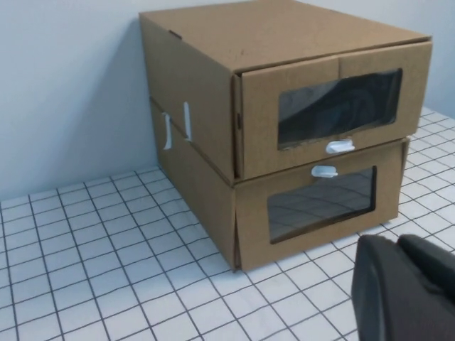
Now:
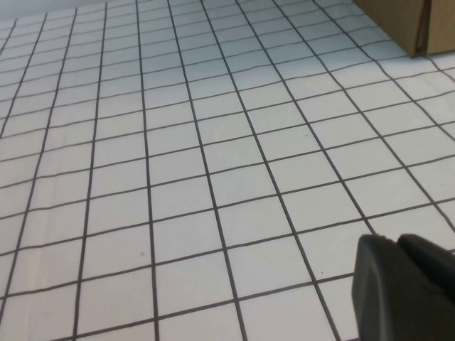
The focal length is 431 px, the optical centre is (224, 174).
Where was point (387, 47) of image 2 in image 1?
[216, 260]
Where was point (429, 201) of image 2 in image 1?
out of view
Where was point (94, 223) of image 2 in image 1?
out of view
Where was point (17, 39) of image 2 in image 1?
out of view
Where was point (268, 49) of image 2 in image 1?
[126, 266]
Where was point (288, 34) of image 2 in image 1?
[141, 247]
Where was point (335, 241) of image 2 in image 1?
out of view
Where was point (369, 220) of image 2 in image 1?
out of view
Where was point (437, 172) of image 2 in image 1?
out of view
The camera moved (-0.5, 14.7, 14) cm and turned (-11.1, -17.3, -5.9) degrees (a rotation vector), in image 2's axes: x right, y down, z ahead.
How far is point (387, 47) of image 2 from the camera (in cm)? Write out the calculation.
Same point in image 1: (216, 260)
Lens distortion: small
Corrected for the turn = (216, 260) rotated by (11.1, 17.3, 5.9) degrees = (344, 182)
Parallax in y = 182 − 47 = 135 px
Pixels from centre = 182 − 174 = 8 px
Depth = (focal length × move down − pixels from centre × move ahead) / parallax = (431 × 14.7 − 8 × 14) / 135 = (6335.7 − 112) / 135 = 6223.7 / 135 = 46.1 cm
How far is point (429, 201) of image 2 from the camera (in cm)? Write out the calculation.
Same point in image 1: out of view, so can't triangulate
Depth by eye ≈ 29.6 cm
